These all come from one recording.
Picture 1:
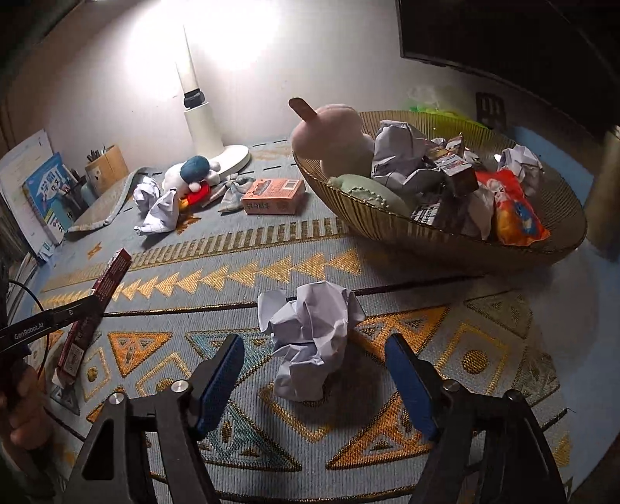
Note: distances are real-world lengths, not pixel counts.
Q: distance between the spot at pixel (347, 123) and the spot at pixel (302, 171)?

About 45 millimeters apart.

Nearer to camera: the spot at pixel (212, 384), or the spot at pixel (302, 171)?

The spot at pixel (212, 384) is closer.

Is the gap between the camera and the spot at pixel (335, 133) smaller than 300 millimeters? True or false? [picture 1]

true

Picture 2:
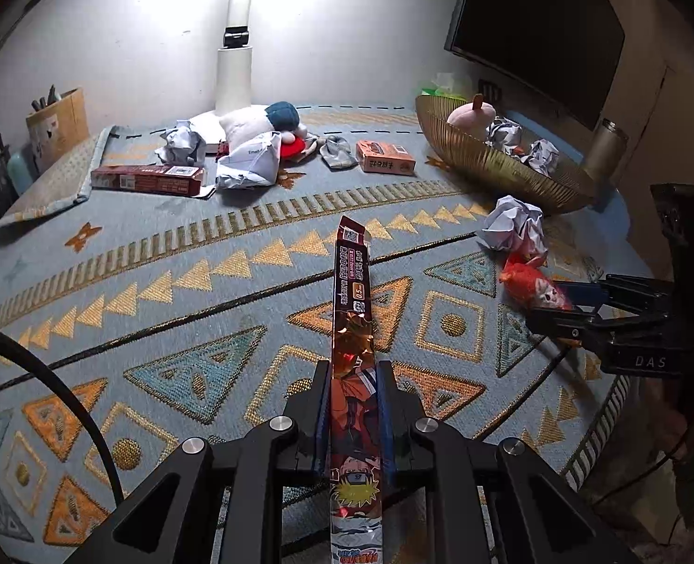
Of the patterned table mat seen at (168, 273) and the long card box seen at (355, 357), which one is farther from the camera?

The more distant is the patterned table mat.

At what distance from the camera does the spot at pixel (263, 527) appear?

The depth is 38 millimeters.

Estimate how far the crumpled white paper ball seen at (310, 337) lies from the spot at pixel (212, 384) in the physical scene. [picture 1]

approx 50 millimeters

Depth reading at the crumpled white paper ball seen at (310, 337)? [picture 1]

Depth: 108 millimeters.

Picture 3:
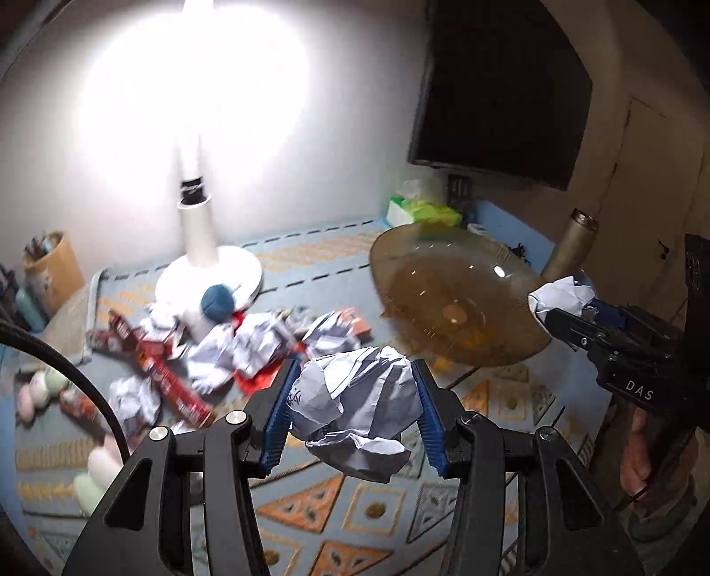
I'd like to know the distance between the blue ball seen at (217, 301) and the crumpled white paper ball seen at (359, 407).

My estimate is 209 millimeters.

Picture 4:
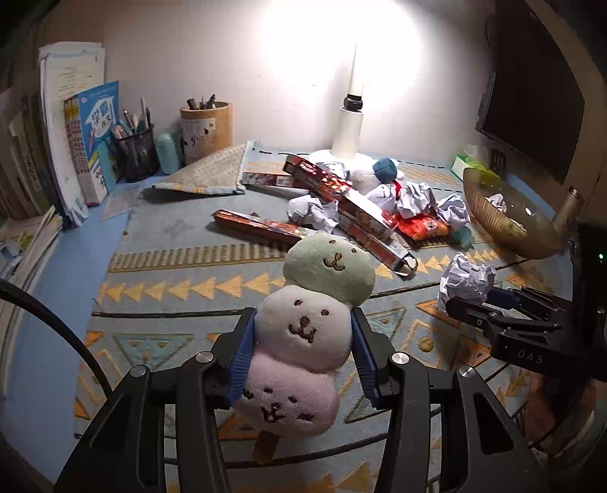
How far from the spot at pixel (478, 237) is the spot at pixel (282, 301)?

It comes to 391 millimeters.

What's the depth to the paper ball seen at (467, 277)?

Around 163 millimeters.

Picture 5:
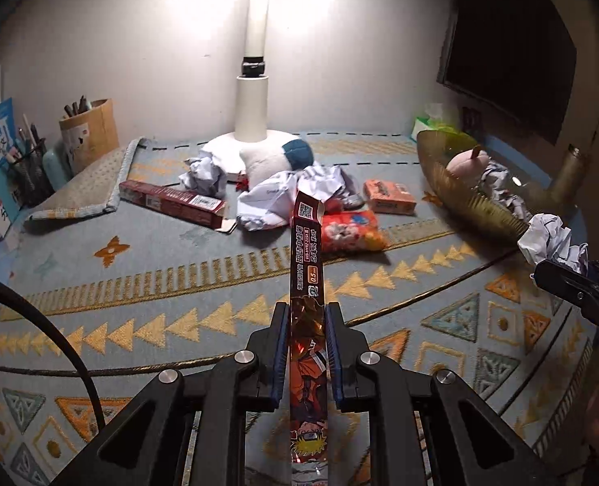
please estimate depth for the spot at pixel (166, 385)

Its depth is about 61 millimeters.

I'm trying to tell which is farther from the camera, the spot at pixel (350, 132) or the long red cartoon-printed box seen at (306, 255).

The spot at pixel (350, 132) is further away.

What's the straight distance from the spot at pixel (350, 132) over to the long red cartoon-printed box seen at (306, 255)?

I get 421 millimeters.

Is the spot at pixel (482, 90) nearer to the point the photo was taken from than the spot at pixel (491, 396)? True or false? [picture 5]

false

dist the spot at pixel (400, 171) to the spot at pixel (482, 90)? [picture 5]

Around 316 millimeters.

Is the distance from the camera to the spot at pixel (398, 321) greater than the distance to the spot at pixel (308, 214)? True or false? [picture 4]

false

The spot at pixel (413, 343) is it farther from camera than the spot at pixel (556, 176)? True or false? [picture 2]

false

